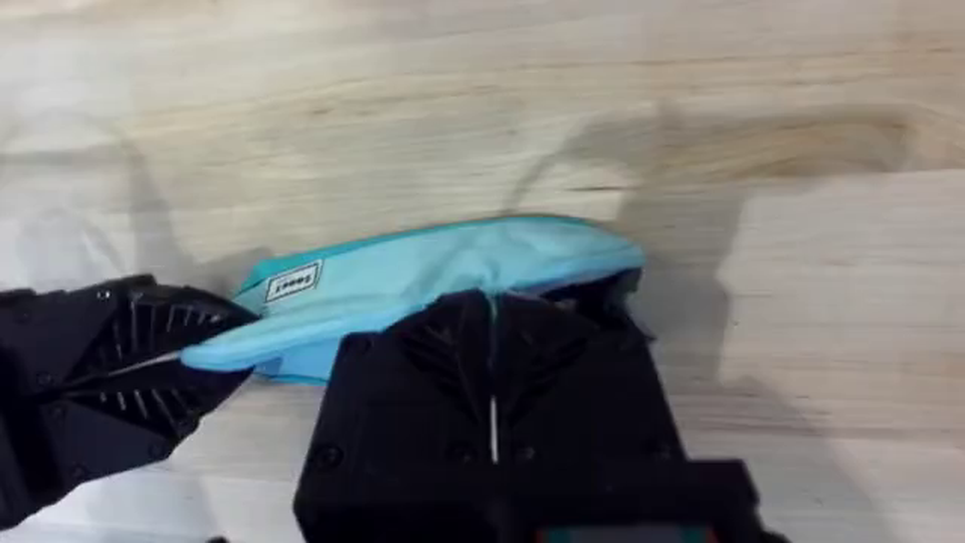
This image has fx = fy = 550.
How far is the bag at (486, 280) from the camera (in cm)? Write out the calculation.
Real size ≈ 21.4 cm
Edge pixels: (207, 340), (639, 248)
Size in pixels = √((639 − 207)² + (340 − 248)²) = 442 px
Distance = focal length × real size / size in pixels = 550 × 21.4 / 442 = 26.6 cm
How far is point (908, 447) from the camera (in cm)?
28.2
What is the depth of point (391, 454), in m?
0.11
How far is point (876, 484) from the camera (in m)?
0.29
